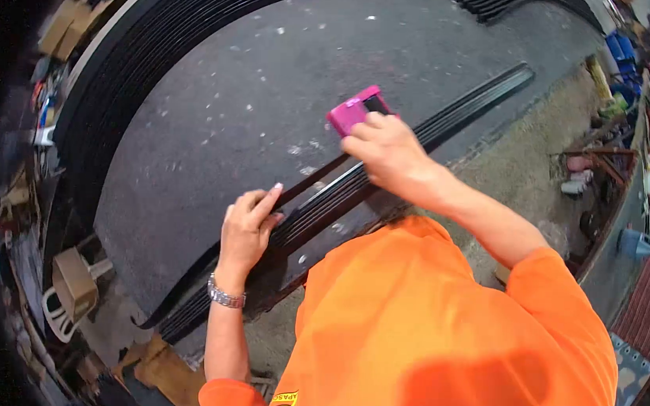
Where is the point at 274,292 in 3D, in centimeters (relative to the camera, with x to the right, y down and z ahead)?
(-11.0, 18.5, 47.8)

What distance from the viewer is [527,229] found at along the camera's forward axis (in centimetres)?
25.4

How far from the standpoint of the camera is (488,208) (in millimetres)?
267

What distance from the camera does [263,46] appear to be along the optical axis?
1.469ft

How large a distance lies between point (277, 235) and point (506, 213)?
15.41 inches

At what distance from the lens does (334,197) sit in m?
0.448

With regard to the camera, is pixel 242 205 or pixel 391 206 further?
pixel 391 206

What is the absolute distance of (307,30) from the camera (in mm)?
444

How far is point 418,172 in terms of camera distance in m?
0.292

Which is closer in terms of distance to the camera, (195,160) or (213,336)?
(213,336)

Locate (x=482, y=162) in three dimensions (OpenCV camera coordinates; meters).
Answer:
(0.971, -0.269, 1.269)

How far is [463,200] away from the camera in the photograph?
0.905 ft

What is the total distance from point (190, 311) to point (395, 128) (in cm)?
56.9

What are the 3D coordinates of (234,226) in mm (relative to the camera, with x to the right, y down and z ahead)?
(-141, 35, 357)

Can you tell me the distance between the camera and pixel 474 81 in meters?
0.431

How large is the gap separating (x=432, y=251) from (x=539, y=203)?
1.712 m

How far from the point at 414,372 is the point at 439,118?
1.513 feet

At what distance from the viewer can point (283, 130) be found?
1.514ft

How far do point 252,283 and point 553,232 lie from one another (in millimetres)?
2072

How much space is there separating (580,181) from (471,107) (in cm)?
183.5
